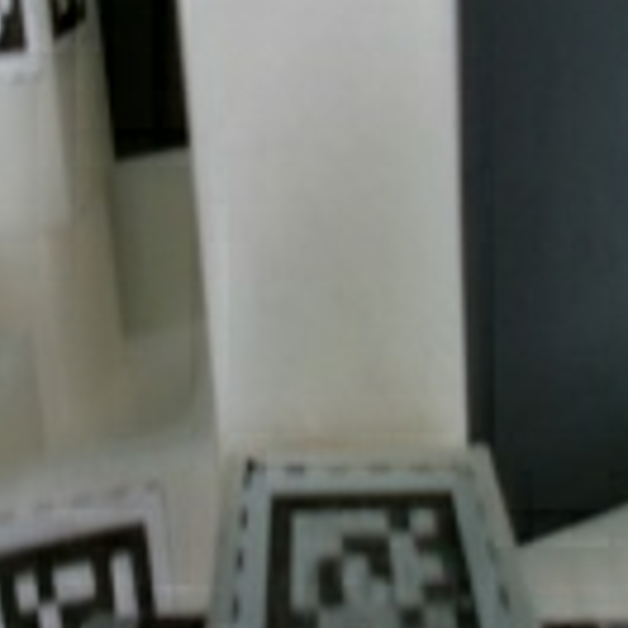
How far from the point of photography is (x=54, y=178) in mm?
156

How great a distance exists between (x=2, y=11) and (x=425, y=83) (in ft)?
0.336

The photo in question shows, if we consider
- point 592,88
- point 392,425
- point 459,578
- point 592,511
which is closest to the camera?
point 459,578

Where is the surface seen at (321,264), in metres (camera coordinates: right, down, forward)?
(0.001, -0.003, 0.085)

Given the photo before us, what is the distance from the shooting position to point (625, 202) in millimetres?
187

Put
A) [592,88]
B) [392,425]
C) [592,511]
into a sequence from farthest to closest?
[592,511] > [592,88] > [392,425]

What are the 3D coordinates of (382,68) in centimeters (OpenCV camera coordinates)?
(0.8, -1.5, 8.1)

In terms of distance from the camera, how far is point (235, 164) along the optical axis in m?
0.084

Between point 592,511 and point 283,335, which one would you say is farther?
point 592,511

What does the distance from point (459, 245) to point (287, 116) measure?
0.021 metres

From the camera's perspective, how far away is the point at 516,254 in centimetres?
19.0

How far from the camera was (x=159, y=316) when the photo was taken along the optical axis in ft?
0.614

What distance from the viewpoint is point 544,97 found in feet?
0.598

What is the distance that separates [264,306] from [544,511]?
0.453 feet

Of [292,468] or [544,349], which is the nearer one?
[292,468]

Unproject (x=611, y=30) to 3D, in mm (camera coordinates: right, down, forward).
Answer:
(71, -38, 179)

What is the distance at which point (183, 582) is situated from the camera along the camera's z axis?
0.095 m

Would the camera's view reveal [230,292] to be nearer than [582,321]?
Yes

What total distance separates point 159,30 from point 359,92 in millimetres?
108

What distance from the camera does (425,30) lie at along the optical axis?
0.081 meters

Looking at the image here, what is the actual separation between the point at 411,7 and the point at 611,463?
0.473 feet

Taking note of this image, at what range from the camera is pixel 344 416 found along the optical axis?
8.9cm
